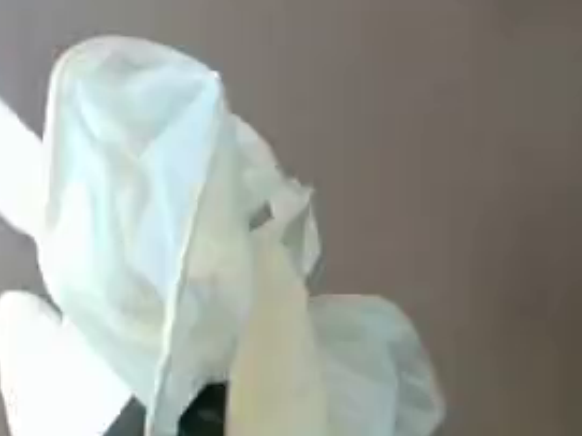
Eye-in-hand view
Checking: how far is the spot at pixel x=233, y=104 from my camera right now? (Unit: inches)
15.9 inches
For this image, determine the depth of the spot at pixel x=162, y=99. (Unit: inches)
6.2 inches
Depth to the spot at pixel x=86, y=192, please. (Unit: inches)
6.3 inches
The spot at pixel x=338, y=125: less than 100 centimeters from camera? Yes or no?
yes
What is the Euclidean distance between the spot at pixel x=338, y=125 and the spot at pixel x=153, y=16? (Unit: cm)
10.6 centimeters
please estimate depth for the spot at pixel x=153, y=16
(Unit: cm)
37.9 centimeters
